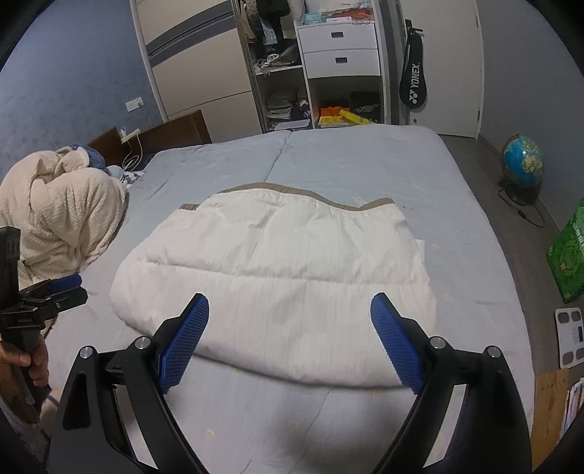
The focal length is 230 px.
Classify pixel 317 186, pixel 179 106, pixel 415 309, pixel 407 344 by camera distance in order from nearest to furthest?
pixel 407 344 → pixel 415 309 → pixel 317 186 → pixel 179 106

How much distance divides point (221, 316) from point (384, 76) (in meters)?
1.502

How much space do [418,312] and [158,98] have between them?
2.231m

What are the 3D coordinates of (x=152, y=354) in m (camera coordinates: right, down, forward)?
(-0.050, 0.043, 0.063)

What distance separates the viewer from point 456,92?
4.043 ft

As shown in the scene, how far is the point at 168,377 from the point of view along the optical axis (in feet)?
0.197

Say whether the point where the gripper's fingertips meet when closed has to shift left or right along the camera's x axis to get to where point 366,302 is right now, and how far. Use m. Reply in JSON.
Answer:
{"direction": "right", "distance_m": 0.083}

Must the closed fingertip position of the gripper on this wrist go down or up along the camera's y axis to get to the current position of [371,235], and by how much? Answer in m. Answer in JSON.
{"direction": "up", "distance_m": 0.039}

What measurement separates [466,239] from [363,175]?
1.065ft

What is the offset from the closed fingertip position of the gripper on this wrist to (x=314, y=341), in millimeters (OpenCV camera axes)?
(26, 77, 98)

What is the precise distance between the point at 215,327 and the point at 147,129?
4.948 feet

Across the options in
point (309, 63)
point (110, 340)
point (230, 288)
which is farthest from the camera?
point (309, 63)

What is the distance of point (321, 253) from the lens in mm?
269

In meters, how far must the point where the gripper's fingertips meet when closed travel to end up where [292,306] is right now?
0.122

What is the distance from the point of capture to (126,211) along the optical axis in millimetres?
799

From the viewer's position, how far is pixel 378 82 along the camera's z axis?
1.343 metres

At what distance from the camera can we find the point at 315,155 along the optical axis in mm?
727

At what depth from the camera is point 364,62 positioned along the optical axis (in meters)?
1.048

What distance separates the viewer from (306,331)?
0.233 metres

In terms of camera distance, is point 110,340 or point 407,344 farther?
point 110,340

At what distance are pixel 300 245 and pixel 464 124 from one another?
2.213m

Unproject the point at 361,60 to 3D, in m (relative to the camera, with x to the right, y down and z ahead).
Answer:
(0.448, -1.116, 1.040)

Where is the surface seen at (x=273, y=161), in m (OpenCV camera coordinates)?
(-0.057, -0.267, 0.762)

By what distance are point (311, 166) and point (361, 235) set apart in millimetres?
451

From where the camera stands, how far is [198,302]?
0.099m

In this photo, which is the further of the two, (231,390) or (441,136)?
(441,136)

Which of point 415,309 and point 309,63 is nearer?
point 415,309
